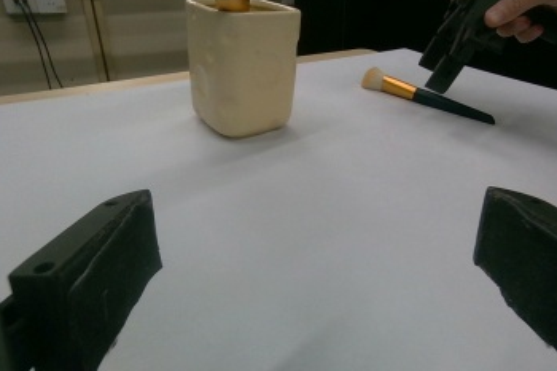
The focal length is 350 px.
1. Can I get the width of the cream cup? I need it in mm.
95 mm
